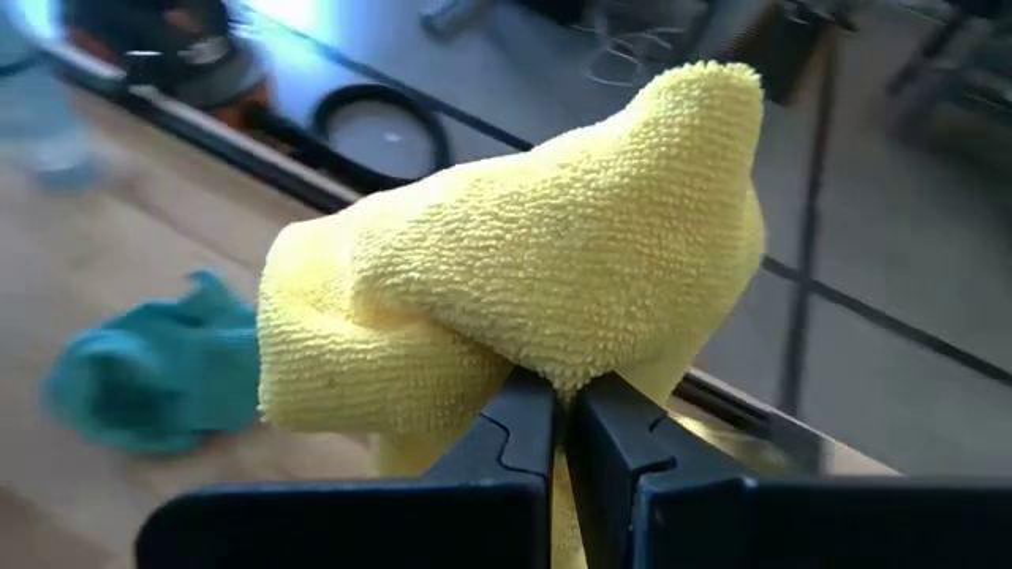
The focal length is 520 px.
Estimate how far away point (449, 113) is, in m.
2.129
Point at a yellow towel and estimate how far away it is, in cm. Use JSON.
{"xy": [557, 367], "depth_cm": 9.1}
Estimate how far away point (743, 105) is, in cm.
8.6
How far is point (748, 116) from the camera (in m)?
0.087
